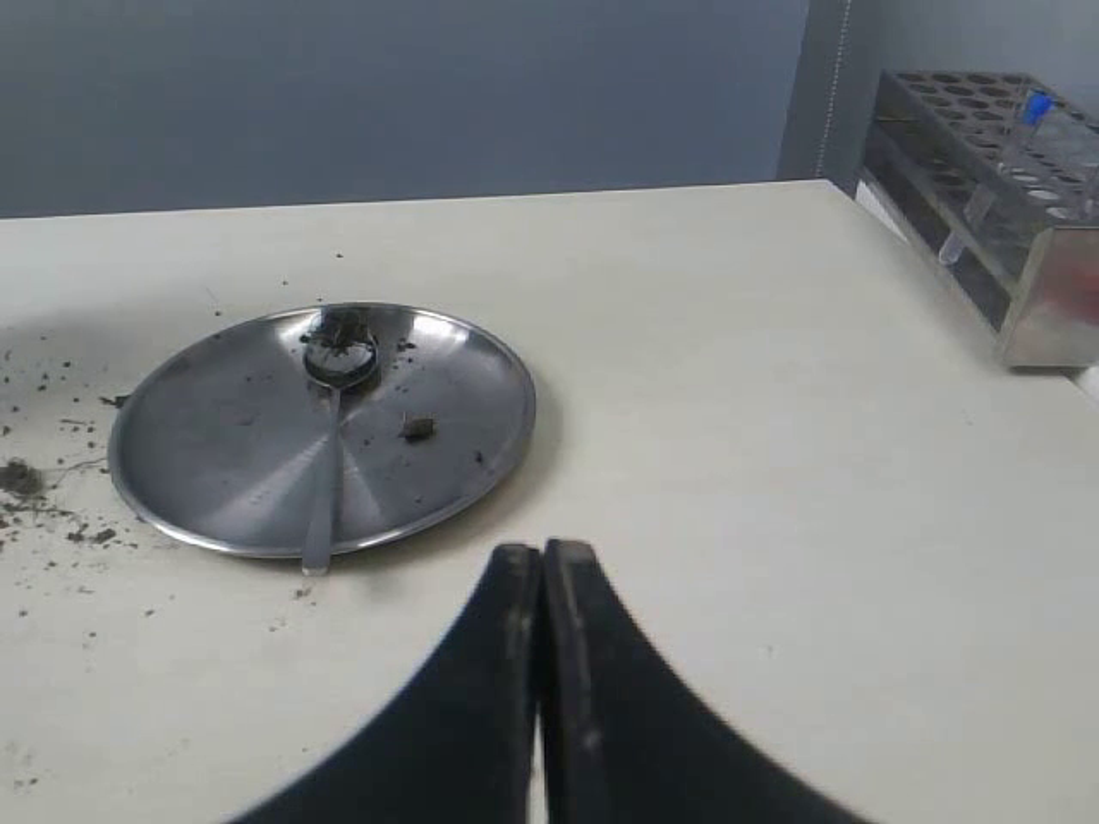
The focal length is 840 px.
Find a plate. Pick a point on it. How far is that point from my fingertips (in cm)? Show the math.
Where the fingertips would meet: pixel (543, 602), depth ≈ 12.0 cm
Plate: pixel (224, 462), depth ≈ 40.8 cm
Forward = object depth - fingertip depth = 40.8 - 12.0 = 28.8 cm
Right of the fingertips ≈ -15.4 cm
Down from the fingertips ≈ 0.9 cm
Straight-line distance = √(forward² + right² + down²) = √(28.8² + (-15.4)² + 0.9²) = 32.7 cm
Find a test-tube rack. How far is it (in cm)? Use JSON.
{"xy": [996, 189], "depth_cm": 48.9}
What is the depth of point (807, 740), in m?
0.300
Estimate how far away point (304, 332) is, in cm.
49.0
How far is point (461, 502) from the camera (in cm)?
37.5
